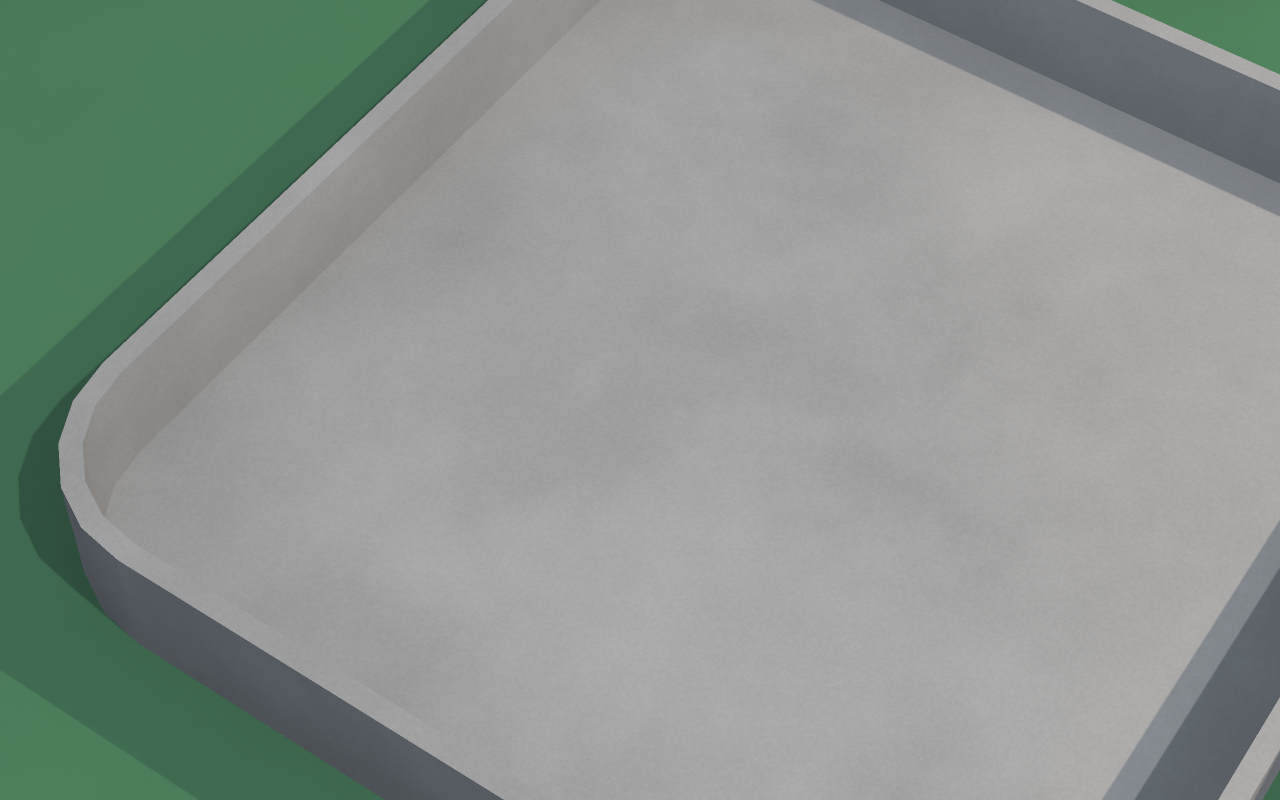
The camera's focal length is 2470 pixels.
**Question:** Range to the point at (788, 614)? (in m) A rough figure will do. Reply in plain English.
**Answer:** The distance between the lens and the point at (788, 614) is 0.50 m.

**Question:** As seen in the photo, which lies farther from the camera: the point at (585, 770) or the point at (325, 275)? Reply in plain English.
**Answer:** Of the point at (585, 770) and the point at (325, 275), the camera is farther from the point at (325, 275).

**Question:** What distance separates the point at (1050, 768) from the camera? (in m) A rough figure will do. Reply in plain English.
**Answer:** The range from the camera to the point at (1050, 768) is 0.48 m.

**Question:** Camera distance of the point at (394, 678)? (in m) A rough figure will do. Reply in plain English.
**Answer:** From where the picture was taken, the point at (394, 678) is about 0.49 m away.

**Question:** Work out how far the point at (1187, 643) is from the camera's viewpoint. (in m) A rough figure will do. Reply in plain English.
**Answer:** The point at (1187, 643) sits 0.50 m from the camera.

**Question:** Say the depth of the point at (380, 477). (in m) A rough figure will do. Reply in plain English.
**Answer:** In this image, the depth of the point at (380, 477) is roughly 0.52 m.

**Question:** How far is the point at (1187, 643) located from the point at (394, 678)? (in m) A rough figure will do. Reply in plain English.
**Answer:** Measured in 3D, the distance from the point at (1187, 643) to the point at (394, 678) is 0.16 m.

